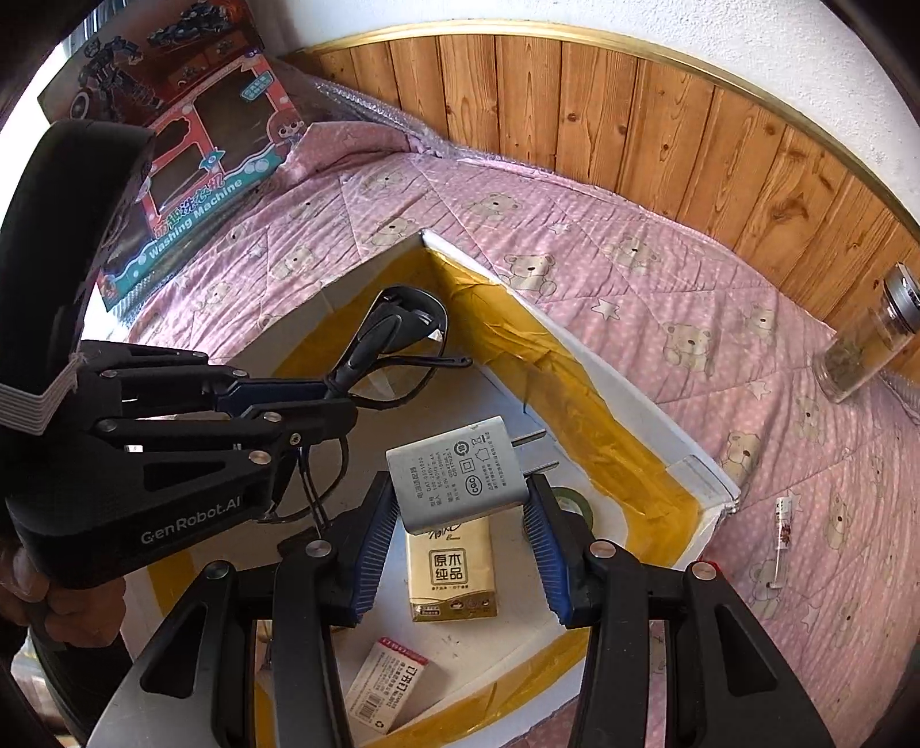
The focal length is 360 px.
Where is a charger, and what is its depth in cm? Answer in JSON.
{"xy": [464, 473], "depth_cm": 11.3}
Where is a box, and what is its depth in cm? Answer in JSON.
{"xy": [452, 575], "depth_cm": 19.4}
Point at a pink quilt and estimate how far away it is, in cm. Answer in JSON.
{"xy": [662, 302], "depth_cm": 30.8}
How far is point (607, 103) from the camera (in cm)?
29.3
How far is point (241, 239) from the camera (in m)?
0.42
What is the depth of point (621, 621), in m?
0.05
